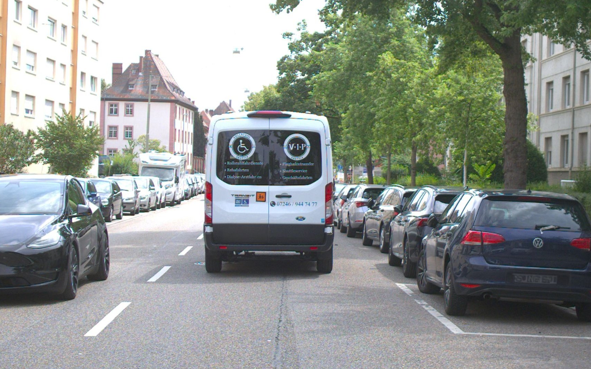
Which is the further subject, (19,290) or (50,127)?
(50,127)

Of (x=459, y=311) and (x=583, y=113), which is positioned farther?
(x=583, y=113)

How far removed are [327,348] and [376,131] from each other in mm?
49106

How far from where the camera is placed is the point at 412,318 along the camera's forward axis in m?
13.0

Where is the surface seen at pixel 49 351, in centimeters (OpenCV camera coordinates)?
(-216, 146, 1034)

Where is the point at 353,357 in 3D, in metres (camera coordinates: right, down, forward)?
(0.50, 1.48, 10.15)

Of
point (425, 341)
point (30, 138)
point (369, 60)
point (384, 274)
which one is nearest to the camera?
point (425, 341)

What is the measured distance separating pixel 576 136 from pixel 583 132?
2407 millimetres

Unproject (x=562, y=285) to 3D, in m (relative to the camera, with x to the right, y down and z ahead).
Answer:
(2.86, 1.08, 12.66)

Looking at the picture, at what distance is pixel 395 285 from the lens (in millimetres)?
16993

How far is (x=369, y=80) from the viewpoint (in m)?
61.9

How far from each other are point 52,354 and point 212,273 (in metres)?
8.31

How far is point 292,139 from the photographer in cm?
1719

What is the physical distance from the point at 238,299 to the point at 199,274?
3.80 meters

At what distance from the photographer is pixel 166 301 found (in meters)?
14.3

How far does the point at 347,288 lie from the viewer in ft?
52.9

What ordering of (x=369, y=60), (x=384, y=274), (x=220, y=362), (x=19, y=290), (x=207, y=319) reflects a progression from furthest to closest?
(x=369, y=60) > (x=384, y=274) > (x=19, y=290) > (x=207, y=319) > (x=220, y=362)

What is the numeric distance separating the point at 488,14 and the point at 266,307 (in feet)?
71.3

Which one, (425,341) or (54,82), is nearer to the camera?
(425,341)

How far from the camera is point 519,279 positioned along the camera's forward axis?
41.2ft

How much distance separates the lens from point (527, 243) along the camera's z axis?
12.7 meters

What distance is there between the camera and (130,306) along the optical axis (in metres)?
13.9

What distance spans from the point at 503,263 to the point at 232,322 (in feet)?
9.72
